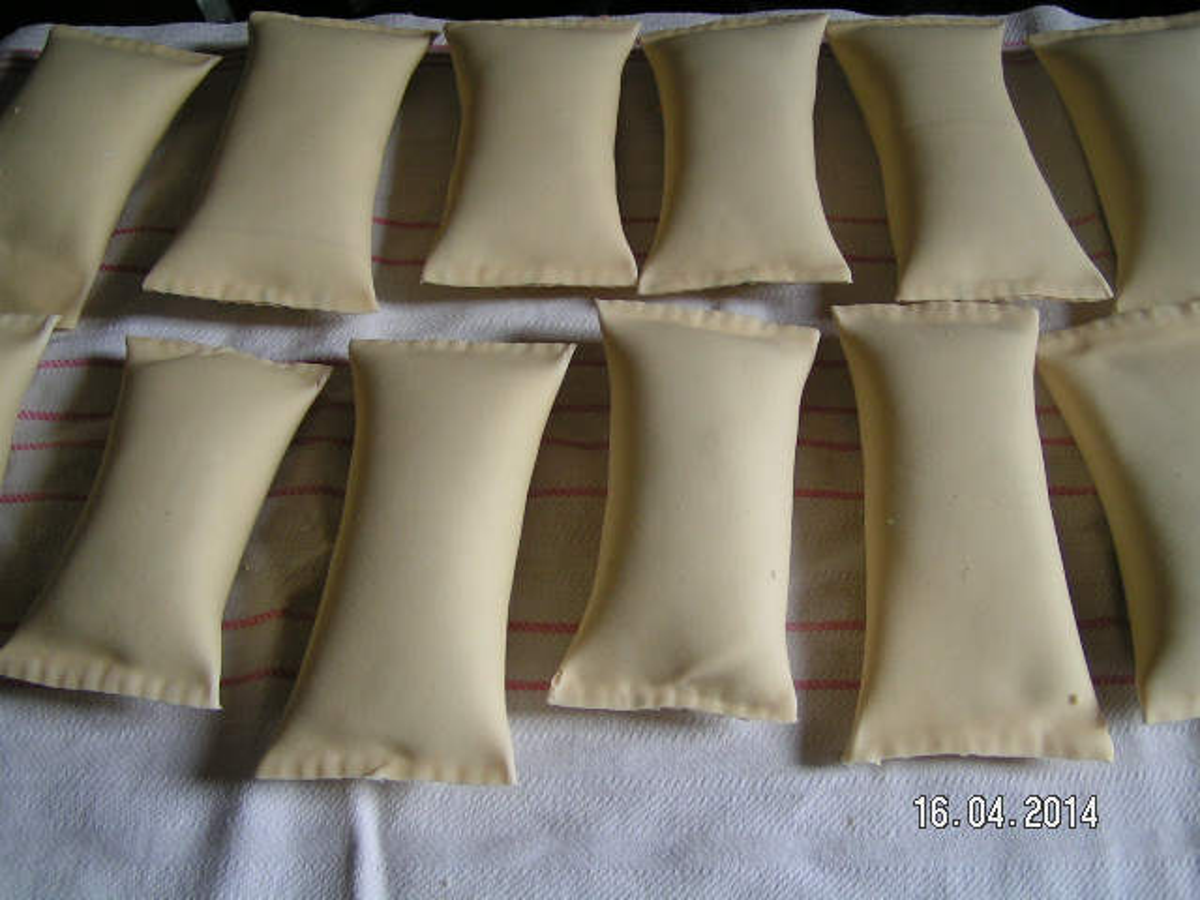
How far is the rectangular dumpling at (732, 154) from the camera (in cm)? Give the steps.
Opposite edges: (744, 17), (744, 284)
Real span ≈ 11.4 cm
Span in the image = 284 − 17 = 267 px
Focal length ≈ 1320 px
Distance = focal length × real span ÷ span in the image = 1320 × 11.4 ÷ 267 = 56.4 cm
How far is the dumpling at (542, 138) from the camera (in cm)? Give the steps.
Opposite edges: (529, 20), (529, 286)
Real span ≈ 11.4 cm
Span in the image = 286 − 20 = 266 px
Distance = focal length × real span ÷ span in the image = 1320 × 11.4 ÷ 266 = 56.6 cm
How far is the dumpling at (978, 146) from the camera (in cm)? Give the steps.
Opposite edges: (932, 17), (1007, 300)
Real span ≈ 12.5 cm
Span in the image = √((1007 − 932)² + (300 − 17)²) = 293 px
Distance = focal length × real span ÷ span in the image = 1320 × 12.5 ÷ 293 = 56.3 cm
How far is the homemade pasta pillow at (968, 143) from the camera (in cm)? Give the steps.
Opposite edges: (932, 17), (1007, 300)
Real span ≈ 12.5 cm
Span in the image = √((1007 − 932)² + (300 − 17)²) = 293 px
Distance = focal length × real span ÷ span in the image = 1320 × 12.5 ÷ 293 = 56.3 cm
